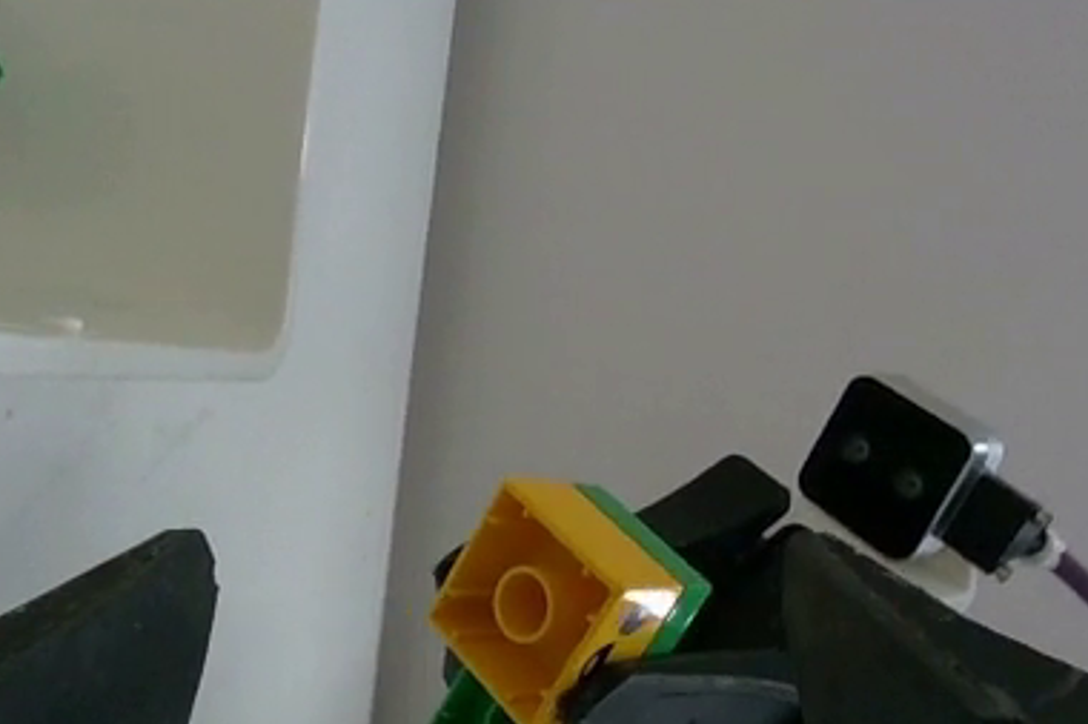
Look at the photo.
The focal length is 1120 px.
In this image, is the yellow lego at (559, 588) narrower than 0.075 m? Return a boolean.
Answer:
True
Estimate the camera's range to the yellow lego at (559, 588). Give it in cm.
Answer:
18.6 cm.
